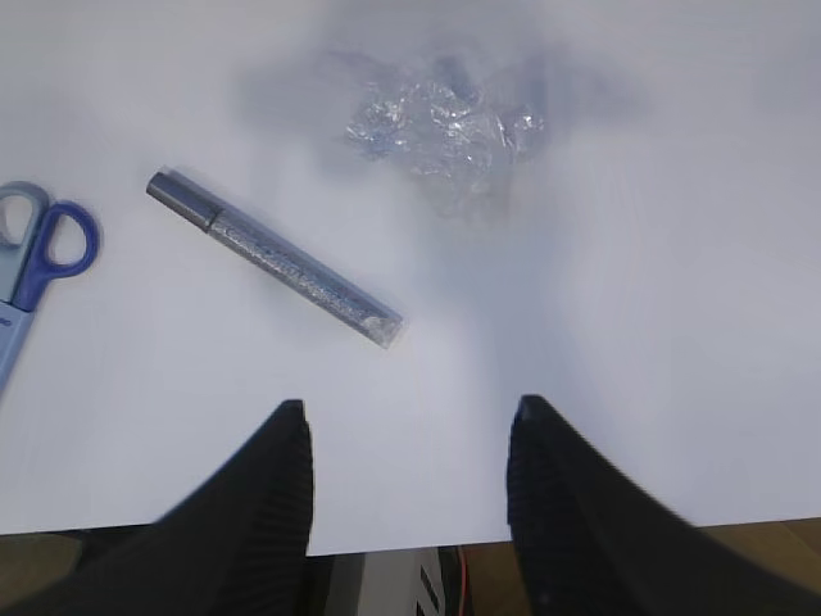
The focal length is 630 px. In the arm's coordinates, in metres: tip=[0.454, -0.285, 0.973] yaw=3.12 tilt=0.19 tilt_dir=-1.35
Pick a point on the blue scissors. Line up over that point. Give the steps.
Blue scissors: pixel (27, 266)
Spot straight below the gripper: (416, 245)
Offset right in the picture ≈ -0.181 m
Offset up in the picture ≈ -0.010 m
Picture right, in the arm's axes = (cos(yaw), sin(yaw)) = (cos(3.12), sin(3.12)) = (-1.000, 0.022)
Picture up, in the arm's axes = (-sin(yaw), cos(yaw)) = (-0.022, -1.000)
Move = offset right · picture right + offset up · picture up = -0.181 · (-1.000, 0.022) + (-0.010) · (-0.022, -1.000) = (0.181, 0.006) m
Goal = tip + move = (0.454, -0.285) + (0.181, 0.006) = (0.635, -0.279) m
Distance to move = √(0.181² + 0.006²) = 0.181 m
Already lined up (within 0.02 m)? 0.181 ≥ 0.02, so no
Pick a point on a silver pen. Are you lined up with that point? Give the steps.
Silver pen: pixel (235, 230)
Spot straight below the gripper: (416, 245)
Offset right in the picture ≈ -0.082 m
Offset up in the picture ≈ 0.008 m
Picture right, in the arm's axes = (cos(yaw), sin(yaw)) = (cos(3.12), sin(3.12)) = (-1.000, 0.022)
Picture up, in the arm's axes = (-sin(yaw), cos(yaw)) = (-0.022, -1.000)
Move = offset right · picture right + offset up · picture up = -0.082 · (-1.000, 0.022) + 0.008 · (-0.022, -1.000) = (0.082, -0.010) m
Goal = tip + move = (0.454, -0.285) + (0.082, -0.010) = (0.536, -0.295) m
Distance to move = √(0.082² + (-0.010)²) = 0.083 m
Lined up (within 0.02 m)? 0.083 ≥ 0.02, so no
